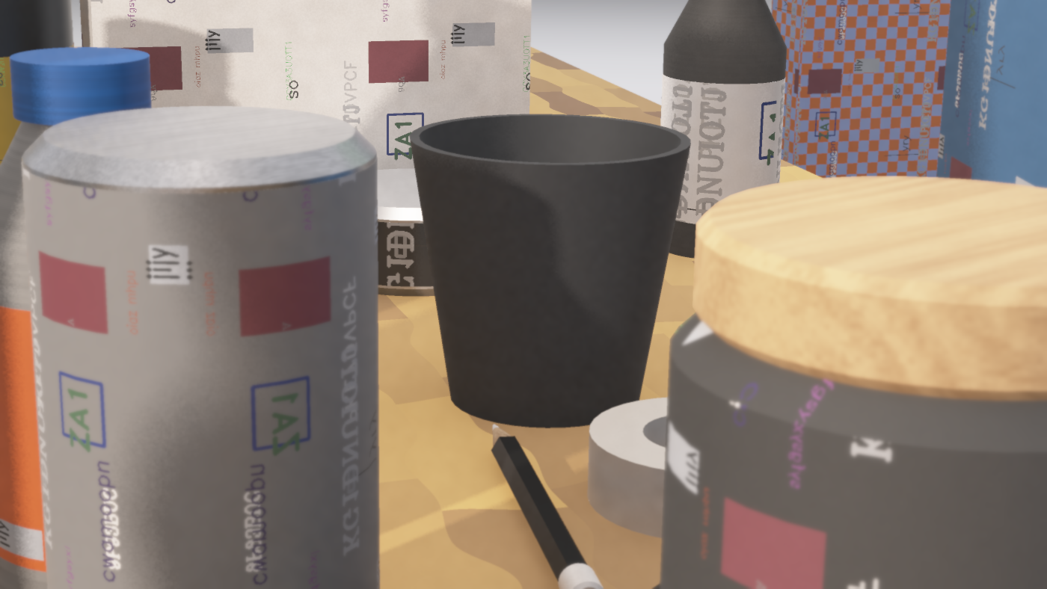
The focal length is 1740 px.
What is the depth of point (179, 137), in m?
0.322
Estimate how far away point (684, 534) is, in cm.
24.9
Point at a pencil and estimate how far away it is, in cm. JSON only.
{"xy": [542, 515], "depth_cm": 44.3}
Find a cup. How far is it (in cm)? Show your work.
Pixel: (547, 258)
Opposite edges: (431, 271), (665, 271)
Span in the image = 665 − 431 = 234 px
Real span ≈ 7.2 cm
Distance = focal length × real span ÷ span in the image = 1740 × 7.2 ÷ 234 = 53.5 cm
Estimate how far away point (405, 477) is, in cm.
49.1
